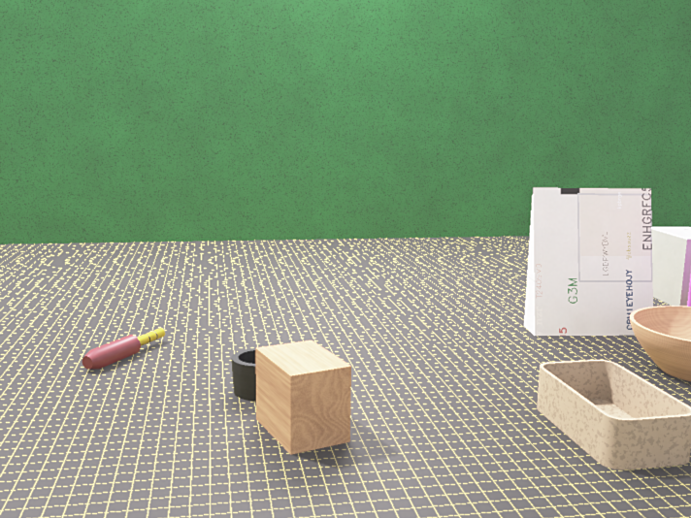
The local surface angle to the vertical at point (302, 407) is 0°.
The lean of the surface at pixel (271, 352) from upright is 89°.
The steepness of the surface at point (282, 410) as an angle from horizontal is 90°.
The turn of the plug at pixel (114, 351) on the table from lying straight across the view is 66°.
